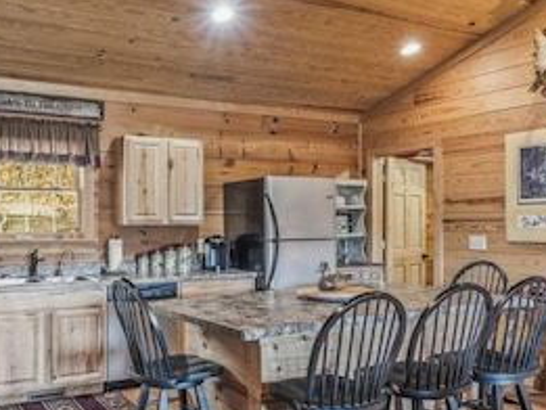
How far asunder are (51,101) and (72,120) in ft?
0.77

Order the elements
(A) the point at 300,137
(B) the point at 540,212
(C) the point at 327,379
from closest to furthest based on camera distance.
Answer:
(C) the point at 327,379 < (B) the point at 540,212 < (A) the point at 300,137

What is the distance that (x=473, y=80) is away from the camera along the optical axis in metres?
5.57

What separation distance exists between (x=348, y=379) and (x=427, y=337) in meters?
1.16

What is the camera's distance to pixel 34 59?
181 inches

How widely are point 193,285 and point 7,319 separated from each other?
1.51m

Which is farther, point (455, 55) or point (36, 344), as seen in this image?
point (455, 55)

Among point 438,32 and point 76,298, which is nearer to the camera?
point 76,298

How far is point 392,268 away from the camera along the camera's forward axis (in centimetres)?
662

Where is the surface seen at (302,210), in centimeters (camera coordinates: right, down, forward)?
(23, 5, 548)

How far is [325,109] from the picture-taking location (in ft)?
21.4

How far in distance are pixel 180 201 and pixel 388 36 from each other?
2241 mm

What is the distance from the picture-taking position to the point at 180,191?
5.32 meters

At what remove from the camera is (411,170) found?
714cm

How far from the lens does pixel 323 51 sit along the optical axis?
5.33m

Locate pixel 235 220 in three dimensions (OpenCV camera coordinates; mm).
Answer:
(-380, 153, 5718)

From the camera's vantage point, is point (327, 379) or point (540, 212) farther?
point (540, 212)

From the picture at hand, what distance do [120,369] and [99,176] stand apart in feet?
5.46

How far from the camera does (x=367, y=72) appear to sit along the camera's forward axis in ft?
19.2

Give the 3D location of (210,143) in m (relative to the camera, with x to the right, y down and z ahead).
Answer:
(-0.63, -0.59, 5.83)

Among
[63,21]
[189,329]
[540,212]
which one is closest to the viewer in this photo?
[189,329]

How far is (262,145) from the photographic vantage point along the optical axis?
6.17 metres

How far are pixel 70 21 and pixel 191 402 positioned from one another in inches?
108
